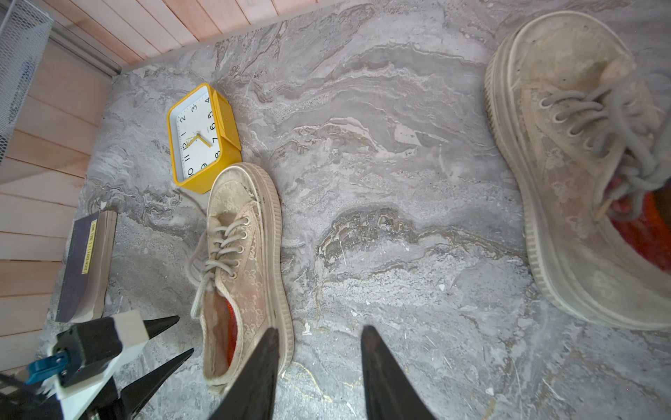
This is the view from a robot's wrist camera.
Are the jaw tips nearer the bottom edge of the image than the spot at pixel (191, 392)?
No

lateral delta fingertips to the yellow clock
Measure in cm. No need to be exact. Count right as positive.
-18

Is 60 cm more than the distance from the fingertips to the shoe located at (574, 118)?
Yes

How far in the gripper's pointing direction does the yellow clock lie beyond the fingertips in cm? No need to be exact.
30

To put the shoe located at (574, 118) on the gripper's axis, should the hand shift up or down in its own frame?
up

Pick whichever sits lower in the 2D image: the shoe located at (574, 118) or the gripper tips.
The gripper tips

